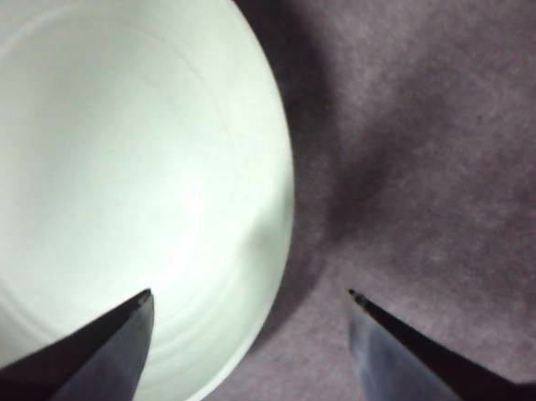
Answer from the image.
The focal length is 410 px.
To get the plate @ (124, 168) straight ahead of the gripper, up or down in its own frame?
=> up
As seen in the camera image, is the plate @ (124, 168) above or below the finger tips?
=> above
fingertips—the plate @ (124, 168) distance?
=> 8.5 cm
